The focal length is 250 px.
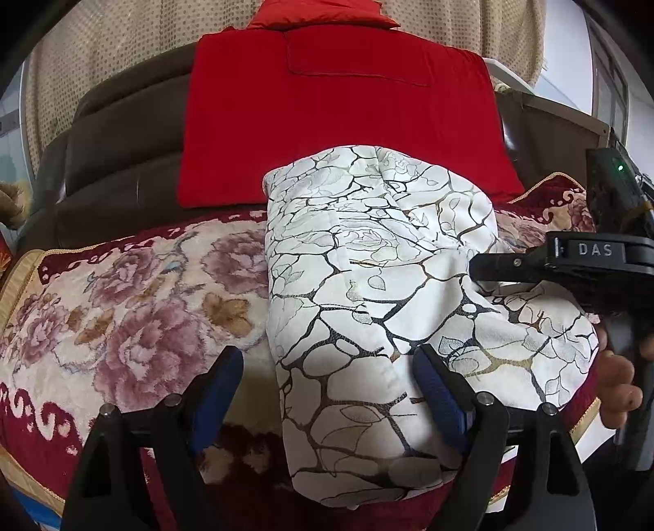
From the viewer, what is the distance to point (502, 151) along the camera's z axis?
0.536 meters

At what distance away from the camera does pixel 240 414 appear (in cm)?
15.4

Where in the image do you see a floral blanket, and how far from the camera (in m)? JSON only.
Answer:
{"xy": [123, 306], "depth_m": 0.231}

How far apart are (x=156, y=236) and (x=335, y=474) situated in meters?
0.455

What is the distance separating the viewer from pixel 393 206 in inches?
8.59

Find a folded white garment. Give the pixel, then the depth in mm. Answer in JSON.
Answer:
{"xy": [368, 253], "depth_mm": 173}

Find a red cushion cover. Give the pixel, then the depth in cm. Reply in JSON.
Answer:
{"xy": [327, 123], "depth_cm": 46.4}

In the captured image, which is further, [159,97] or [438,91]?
[438,91]

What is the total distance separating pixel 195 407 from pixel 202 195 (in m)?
0.462

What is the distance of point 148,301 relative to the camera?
23.2 centimetres

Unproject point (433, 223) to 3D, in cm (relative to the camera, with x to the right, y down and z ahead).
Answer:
(9.6, -5.3, 20.9)

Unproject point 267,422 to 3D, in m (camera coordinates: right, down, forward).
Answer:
(-0.041, 0.097, 0.152)

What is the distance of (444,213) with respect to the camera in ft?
0.698

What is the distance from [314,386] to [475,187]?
24.8 cm

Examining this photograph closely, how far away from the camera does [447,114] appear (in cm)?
49.5

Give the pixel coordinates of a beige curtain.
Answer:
(102, 52)

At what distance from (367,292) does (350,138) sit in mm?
453

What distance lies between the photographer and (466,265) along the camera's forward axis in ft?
0.522

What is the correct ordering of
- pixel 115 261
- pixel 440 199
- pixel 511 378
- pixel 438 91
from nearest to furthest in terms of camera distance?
pixel 511 378
pixel 440 199
pixel 115 261
pixel 438 91

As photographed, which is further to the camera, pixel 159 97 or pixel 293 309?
pixel 159 97

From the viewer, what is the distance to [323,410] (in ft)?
0.339
